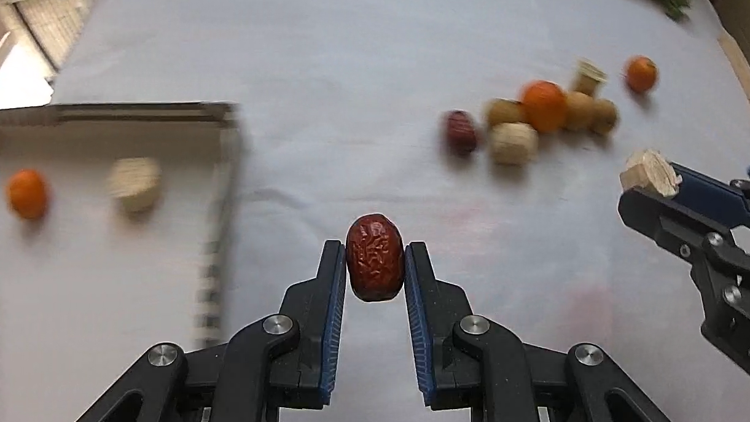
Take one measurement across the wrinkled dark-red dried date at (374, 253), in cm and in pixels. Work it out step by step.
Physical size ≈ 2.9 cm
Endpoints: (371, 214), (379, 301)
Apparent size = √((379 - 371)² + (301 - 214)²) = 87 px
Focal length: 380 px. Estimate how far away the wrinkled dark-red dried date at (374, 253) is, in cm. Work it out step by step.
Distance = focal length · physical size / apparent size = 380 · 2.9 / 87 = 12.7 cm
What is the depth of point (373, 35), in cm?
25.9
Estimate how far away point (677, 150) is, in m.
0.249
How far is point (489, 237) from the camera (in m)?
0.200
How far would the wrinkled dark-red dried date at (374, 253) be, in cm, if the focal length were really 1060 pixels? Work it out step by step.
Distance = focal length · physical size / apparent size = 1060 · 2.9 / 87 = 35.3 cm
